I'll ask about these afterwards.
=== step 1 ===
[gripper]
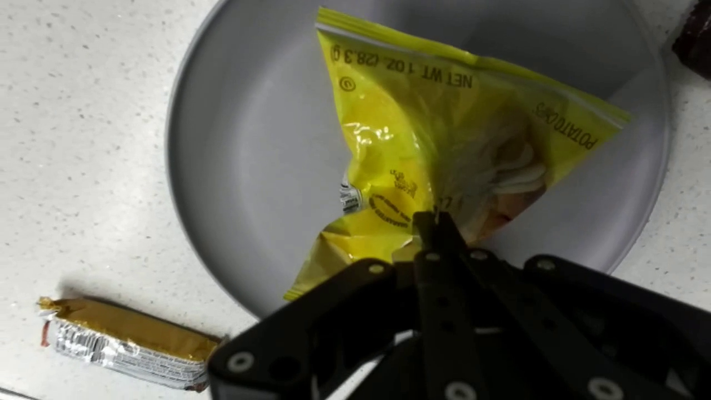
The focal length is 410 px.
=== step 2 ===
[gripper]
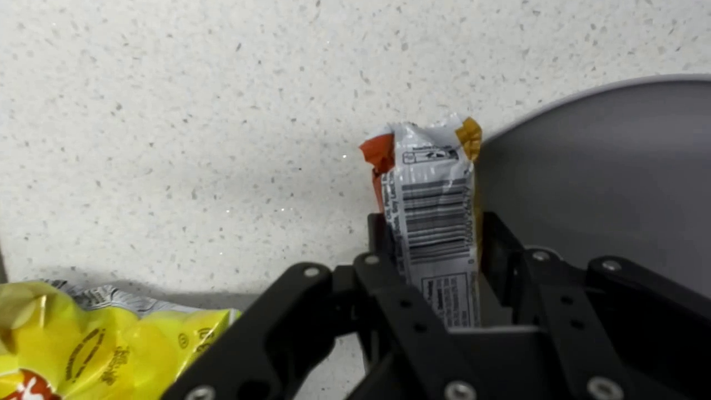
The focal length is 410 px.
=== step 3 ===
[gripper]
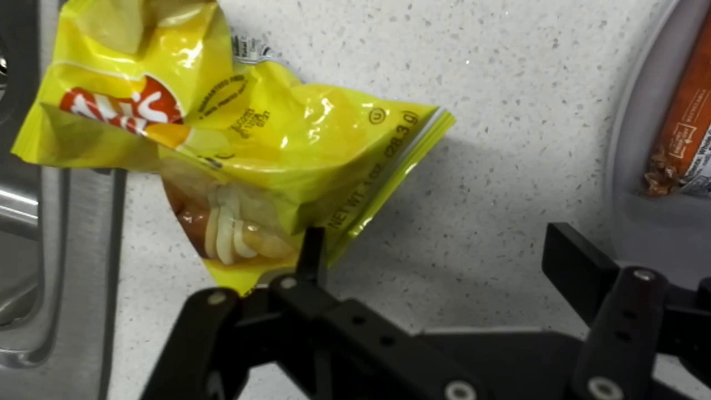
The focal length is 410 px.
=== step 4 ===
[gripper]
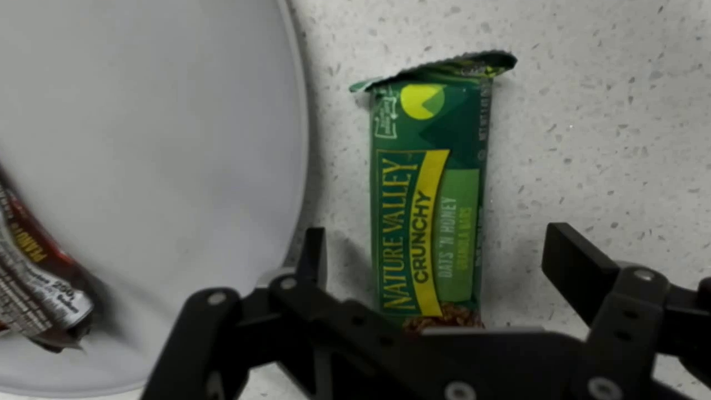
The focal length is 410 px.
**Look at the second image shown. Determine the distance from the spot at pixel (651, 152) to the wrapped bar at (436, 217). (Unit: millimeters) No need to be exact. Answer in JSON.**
{"answer_mm": 117}

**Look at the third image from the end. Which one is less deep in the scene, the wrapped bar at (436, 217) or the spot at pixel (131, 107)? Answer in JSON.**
{"answer": "wrapped bar at (436, 217)"}

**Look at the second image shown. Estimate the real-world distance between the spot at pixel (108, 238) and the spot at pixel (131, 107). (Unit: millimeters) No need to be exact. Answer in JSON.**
{"answer_mm": 73}

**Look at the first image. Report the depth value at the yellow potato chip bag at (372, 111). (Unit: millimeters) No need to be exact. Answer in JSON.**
{"answer_mm": 156}

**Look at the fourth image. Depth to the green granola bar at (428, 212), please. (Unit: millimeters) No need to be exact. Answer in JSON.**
{"answer_mm": 145}

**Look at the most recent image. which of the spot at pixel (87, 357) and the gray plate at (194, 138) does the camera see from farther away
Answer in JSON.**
{"answer": "spot at pixel (87, 357)"}

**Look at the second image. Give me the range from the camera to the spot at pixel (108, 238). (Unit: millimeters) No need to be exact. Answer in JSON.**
{"answer_mm": 213}

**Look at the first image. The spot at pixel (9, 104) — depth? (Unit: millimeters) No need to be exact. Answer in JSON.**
{"answer_mm": 220}

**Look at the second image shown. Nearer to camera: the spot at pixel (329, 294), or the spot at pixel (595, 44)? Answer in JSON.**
{"answer": "spot at pixel (329, 294)"}

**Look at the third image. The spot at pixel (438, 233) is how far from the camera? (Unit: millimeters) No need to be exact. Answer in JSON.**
{"answer_mm": 221}

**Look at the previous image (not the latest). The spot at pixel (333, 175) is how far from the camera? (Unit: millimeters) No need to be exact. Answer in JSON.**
{"answer_mm": 141}

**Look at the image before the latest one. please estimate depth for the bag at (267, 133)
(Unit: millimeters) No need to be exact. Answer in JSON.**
{"answer_mm": 156}

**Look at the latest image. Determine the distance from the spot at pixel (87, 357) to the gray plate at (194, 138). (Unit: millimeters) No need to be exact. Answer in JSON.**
{"answer_mm": 127}

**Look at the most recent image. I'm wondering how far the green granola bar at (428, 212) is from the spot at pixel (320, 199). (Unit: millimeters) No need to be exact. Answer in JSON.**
{"answer_mm": 48}

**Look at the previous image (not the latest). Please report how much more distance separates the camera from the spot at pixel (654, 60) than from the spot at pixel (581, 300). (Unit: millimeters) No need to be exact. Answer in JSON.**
{"answer_mm": 42}

